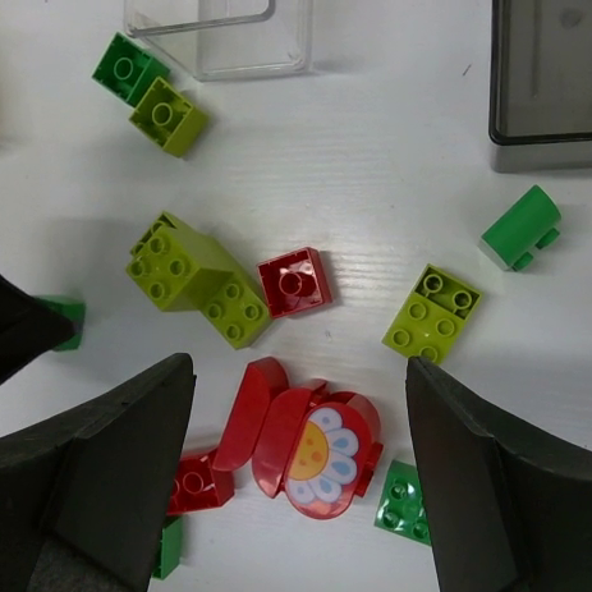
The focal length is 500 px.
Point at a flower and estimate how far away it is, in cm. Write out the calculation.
Position in the image: (324, 467)
Edges: (313, 501), (341, 417)
Apparent span = √((341 − 313)² + (501 − 417)²) = 89 px
Real span ≈ 4.7 cm
Distance = focal length × real span ÷ apparent span = 500 × 4.7 ÷ 89 = 26.4 cm
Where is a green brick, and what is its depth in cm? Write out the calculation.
Position in the image: (165, 115)
Edges: (143, 97), (195, 141)
Apparent span = √((195 − 143)² + (141 − 97)²) = 68 px
Real span ≈ 3.8 cm
Distance = focal length × real span ÷ apparent span = 500 × 3.8 ÷ 68 = 27.9 cm
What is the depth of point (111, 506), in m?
0.092
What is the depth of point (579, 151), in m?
0.214
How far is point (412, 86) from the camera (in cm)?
27.3
